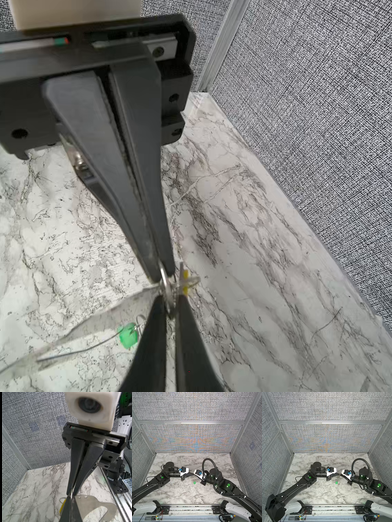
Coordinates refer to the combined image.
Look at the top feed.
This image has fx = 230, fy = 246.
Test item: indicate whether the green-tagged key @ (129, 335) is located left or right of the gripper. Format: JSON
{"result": "left"}
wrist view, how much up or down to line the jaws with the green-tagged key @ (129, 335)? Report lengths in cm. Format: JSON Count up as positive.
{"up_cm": -26.5}
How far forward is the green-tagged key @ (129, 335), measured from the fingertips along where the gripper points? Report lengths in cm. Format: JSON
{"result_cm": 14.6}
